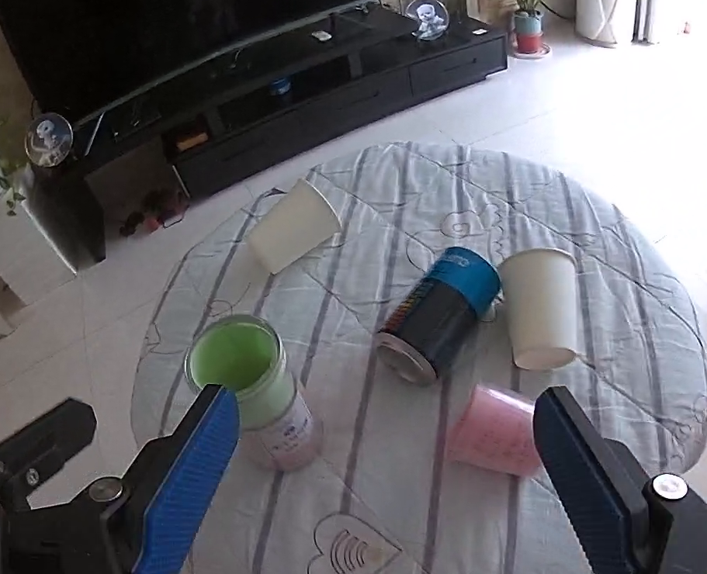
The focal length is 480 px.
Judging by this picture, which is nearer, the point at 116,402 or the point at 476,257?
the point at 476,257

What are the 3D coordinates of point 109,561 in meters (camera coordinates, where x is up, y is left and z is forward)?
(-0.043, 0.039, 0.059)

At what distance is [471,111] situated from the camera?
1.930 meters

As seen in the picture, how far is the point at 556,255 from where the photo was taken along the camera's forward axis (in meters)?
0.381

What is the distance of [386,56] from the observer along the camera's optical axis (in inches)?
74.00

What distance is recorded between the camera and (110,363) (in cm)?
143.1

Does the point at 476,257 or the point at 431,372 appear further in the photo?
the point at 476,257

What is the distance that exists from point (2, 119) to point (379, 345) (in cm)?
181.0

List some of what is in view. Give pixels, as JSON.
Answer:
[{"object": "green cup", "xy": [250, 386]}]

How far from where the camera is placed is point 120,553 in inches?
2.53

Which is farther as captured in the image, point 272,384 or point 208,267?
point 208,267

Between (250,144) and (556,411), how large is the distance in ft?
6.021

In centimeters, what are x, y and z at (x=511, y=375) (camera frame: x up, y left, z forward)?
(-7.8, -13.6, 39.5)

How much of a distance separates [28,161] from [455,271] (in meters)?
1.912

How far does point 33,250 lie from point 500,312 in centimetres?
181.1

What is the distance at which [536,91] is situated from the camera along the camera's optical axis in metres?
1.965

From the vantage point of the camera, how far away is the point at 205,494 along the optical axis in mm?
95

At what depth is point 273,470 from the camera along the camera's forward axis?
1.252ft
